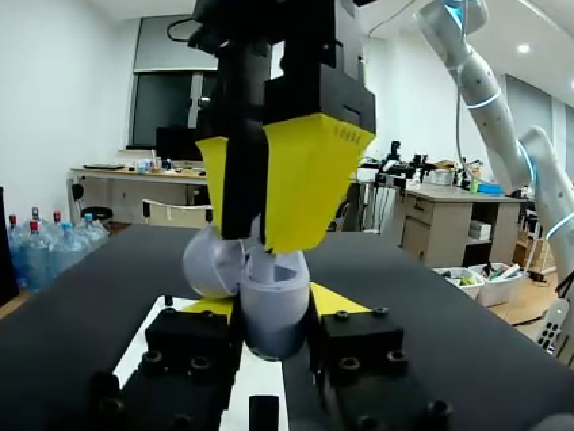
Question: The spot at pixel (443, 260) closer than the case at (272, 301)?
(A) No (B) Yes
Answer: A

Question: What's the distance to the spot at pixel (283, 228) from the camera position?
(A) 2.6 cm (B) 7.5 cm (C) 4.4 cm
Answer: B

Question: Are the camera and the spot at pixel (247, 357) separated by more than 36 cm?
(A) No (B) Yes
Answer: A

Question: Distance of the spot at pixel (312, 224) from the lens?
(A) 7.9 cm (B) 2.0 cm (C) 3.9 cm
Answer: A

